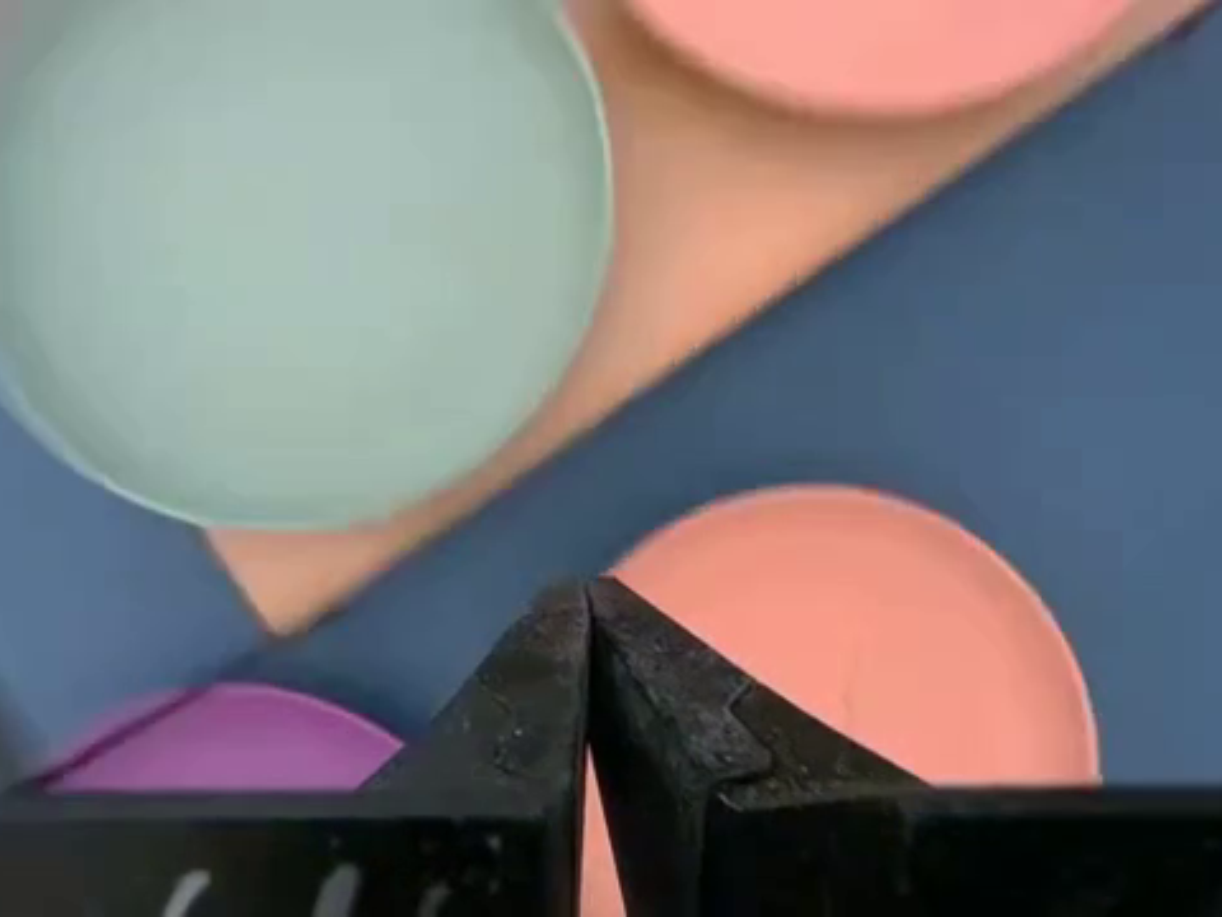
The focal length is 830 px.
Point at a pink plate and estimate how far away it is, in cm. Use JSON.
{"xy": [826, 582], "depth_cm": 30.1}
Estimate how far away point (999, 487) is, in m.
0.310
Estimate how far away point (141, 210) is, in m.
0.270
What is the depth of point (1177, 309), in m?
0.313
